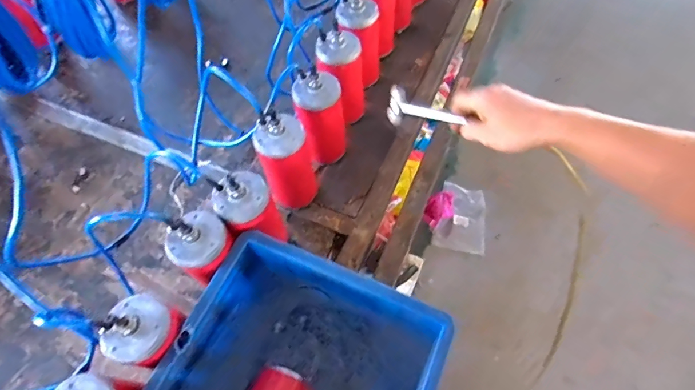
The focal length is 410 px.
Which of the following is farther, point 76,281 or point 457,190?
point 457,190

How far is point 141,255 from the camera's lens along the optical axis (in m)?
0.681

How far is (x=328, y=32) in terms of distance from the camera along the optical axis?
0.665 m

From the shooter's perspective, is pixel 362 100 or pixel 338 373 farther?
pixel 362 100

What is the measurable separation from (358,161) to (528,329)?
0.929 meters

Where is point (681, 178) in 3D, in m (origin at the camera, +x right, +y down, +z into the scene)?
(0.310, -0.015, 0.374)

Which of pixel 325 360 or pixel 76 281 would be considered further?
pixel 76 281

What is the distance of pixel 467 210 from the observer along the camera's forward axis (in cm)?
151.3

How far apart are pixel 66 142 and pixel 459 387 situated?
1.196 metres

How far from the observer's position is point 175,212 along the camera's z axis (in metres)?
0.716

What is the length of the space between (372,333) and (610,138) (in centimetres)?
35.4

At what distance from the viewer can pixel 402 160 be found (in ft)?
2.510

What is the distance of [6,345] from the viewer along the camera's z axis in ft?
2.018

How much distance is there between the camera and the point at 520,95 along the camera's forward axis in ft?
1.607

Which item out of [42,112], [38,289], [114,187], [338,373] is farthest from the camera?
[42,112]

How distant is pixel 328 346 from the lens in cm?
51.6

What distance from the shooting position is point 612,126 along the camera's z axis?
418mm

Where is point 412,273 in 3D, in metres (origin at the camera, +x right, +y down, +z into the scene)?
(0.120, 0.145, 0.750)

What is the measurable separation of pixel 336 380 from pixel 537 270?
1169 millimetres

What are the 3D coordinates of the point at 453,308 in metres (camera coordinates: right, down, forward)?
(0.352, 0.374, 1.348)

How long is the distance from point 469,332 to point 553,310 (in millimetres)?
325

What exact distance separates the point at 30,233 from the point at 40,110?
0.912ft

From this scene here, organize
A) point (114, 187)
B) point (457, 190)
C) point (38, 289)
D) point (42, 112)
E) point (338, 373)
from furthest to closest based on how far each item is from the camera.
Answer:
point (457, 190)
point (42, 112)
point (114, 187)
point (38, 289)
point (338, 373)
